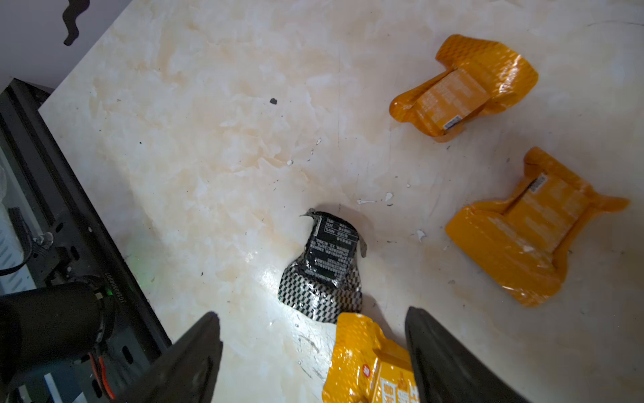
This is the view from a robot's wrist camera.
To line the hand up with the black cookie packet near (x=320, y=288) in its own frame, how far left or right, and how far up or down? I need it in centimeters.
right 0.4 centimetres, then down 4.8 centimetres
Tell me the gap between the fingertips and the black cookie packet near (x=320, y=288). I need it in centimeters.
7.7 centimetres
